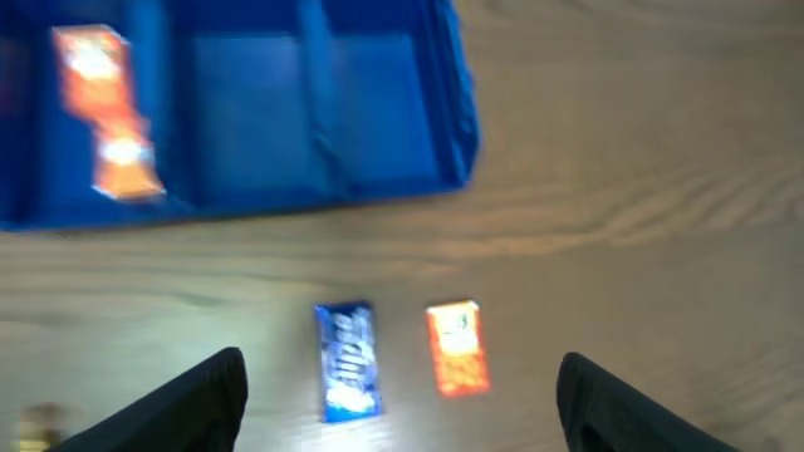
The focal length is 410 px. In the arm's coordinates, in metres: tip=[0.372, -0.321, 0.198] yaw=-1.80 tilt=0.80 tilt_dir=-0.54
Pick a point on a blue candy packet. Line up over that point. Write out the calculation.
Blue candy packet: pixel (348, 359)
Going straight down, the gripper lands at: (327, 356)
Gap right in the picture ~ 0.014 m
Gap up in the picture ~ -0.002 m
Picture right, in the arm's axes = (cos(yaw), sin(yaw)) = (cos(-1.80), sin(-1.80)) = (-0.227, -0.974)
Picture up, in the arm's axes = (-sin(yaw), cos(yaw)) = (0.974, -0.227)
Move = gap right * picture right + gap up * picture up = 0.014 * (-0.227, -0.974) + (-0.002) * (0.974, -0.227) = (-0.005, -0.013) m
Goal = tip + move = (0.372, -0.321) + (-0.005, -0.013) = (0.367, -0.334) m
Distance to move = sqrt((-0.005)**2 + (-0.013)**2) = 0.014 m
Already lined up (within 0.02 m)? 0.014 < 0.02, so yes
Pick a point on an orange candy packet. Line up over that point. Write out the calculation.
Orange candy packet: pixel (455, 348)
Going straight down, the gripper lands at: (327, 356)
Gap right in the picture ~ 0.089 m
Gap up in the picture ~ 0.007 m
Picture right, in the arm's axes = (cos(yaw), sin(yaw)) = (cos(-1.80), sin(-1.80)) = (-0.227, -0.974)
Picture up, in the arm's axes = (-sin(yaw), cos(yaw)) = (0.974, -0.227)
Move = gap right * picture right + gap up * picture up = 0.089 * (-0.227, -0.974) + 0.007 * (0.974, -0.227) = (-0.013, -0.088) m
Goal = tip + move = (0.372, -0.321) + (-0.013, -0.088) = (0.359, -0.409) m
Distance to move = sqrt((-0.013)**2 + (-0.088)**2) = 0.089 m
Already lined up (within 0.02 m)? 0.089 >= 0.02, so no
